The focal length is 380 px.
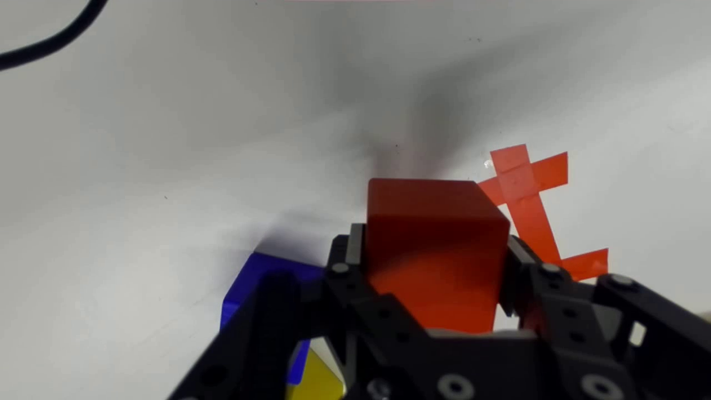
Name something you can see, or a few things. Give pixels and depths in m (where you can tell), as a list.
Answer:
- marked zone (531, 220): 0.221 m
- black cable (55, 42)

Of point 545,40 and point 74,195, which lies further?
point 74,195

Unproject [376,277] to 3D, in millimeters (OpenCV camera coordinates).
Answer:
(10, 29, 142)

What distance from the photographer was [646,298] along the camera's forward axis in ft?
0.360

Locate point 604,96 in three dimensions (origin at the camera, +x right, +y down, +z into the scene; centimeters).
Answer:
(12.8, -5.2, 19.2)

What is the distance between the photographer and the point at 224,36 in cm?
19.5

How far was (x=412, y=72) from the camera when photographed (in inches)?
7.68

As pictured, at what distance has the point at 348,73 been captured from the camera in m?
0.198

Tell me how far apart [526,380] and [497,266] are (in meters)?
0.066

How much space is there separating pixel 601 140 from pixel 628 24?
0.056m

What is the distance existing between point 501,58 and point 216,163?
16.5cm

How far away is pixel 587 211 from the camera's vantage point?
0.708ft

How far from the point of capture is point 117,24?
0.197 metres

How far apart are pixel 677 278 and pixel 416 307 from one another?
0.621 ft

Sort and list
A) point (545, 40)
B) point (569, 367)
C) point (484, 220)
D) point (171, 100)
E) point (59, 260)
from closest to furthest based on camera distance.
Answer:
point (569, 367)
point (484, 220)
point (545, 40)
point (171, 100)
point (59, 260)

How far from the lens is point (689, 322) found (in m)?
0.100

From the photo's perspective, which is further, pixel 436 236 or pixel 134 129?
pixel 134 129

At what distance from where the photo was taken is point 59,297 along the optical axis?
0.900 feet
